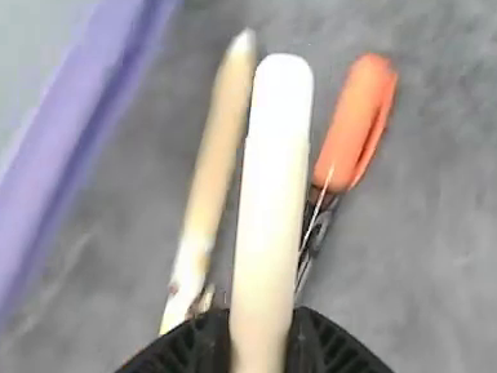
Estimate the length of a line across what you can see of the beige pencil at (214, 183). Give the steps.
Physical span ≈ 1.2 cm
Opposite edges: (191, 178), (229, 187)
Span in the image = sqrt((229 - 191)^2 + (187 - 178)^2) = 39 px
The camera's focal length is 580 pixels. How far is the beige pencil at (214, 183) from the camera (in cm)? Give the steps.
Distance from the camera = focal length * physical span / span in the image = 580 * 1.2 / 39 = 17.8 cm
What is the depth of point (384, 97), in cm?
17.7
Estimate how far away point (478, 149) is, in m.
0.190
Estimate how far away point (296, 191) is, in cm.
12.6
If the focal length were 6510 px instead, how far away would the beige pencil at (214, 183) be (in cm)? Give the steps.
Distance from the camera = focal length * physical span / span in the image = 6510 * 1.2 / 39 = 200.3 cm
